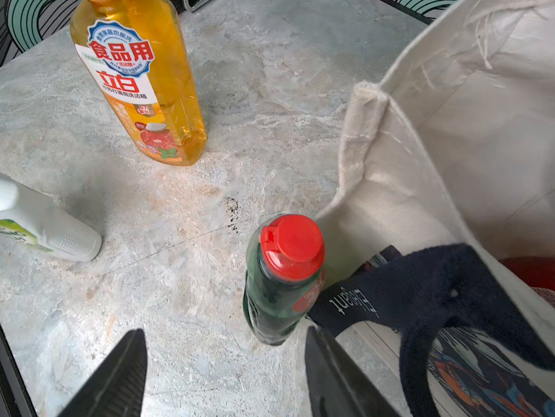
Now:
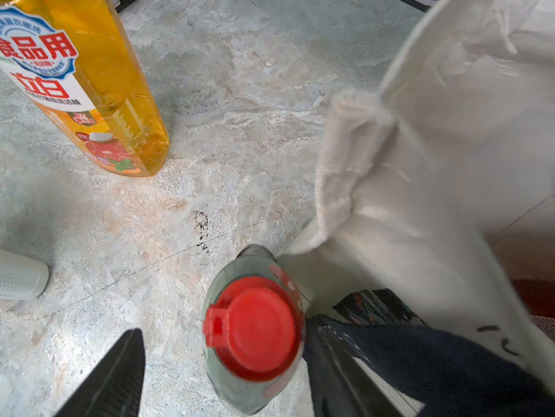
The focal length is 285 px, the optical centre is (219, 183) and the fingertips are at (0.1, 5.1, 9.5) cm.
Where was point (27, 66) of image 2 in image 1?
[113, 66]
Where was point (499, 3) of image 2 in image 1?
[480, 32]
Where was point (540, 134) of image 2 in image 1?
[528, 137]
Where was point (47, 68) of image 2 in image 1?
[128, 68]
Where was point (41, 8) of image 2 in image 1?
[128, 22]
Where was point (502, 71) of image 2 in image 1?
[492, 84]
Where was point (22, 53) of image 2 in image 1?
[112, 56]
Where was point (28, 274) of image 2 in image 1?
[87, 238]
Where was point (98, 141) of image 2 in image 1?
[152, 131]
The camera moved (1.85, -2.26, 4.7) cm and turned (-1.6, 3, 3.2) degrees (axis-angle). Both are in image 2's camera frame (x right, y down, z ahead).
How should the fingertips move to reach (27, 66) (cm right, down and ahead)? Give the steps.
Same point in image 1: (113, 66)
Lens distortion: small
With the camera's turn undone = (113, 66) rotated by (1.6, -3, -3.2) degrees = (87, 61)
Parallax in x = 87 − 27 = 60 px
Pixels from centre = 87 − 219 = -132 px
Depth = (focal length × move right − pixels from centre × move ahead) / parallax = (285 × 1.85 − (-132) × 4.7) / 60 = (527.25 − (-620.4)) / 60 = 1147.65 / 60 = 19.1 cm
Right of the camera ≈ -12.9 cm
Down from the camera ≈ -7.4 cm
From the fingertips = (right, down, depth) − fingertips = (-12.9, -7.4, 19.1) − (0.1, 5.1, 9.5) = (-13.0, -12.5, 9.6) cm
Between the fingers? no
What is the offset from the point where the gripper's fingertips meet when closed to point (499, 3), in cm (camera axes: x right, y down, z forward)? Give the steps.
Same point in image 1: (480, 32)
Lens distortion: small
With the camera's turn undone = (480, 32) rotated by (1.6, -3, -3.2) degrees = (449, 15)
Parallax in x = 449 − 499 = -50 px
Pixels from centre = 449 − 219 = 230 px
Depth = (focal length × move right − pixels from centre × move ahead) / parallax = (285 × 1.85 − 230 × 4.7) / (-50) = (527.25 − 1081) / (-50) = -553.75 / (-50) = 11.1 cm
Right of the camera ≈ 11.0 cm
Down from the camera ≈ -6.6 cm
From the fingertips = (right, down, depth) − fingertips = (11.0, -6.6, 11.1) − (0.1, 5.1, 9.5) = (10.9, -11.7, 1.6) cm
Between the fingers? no
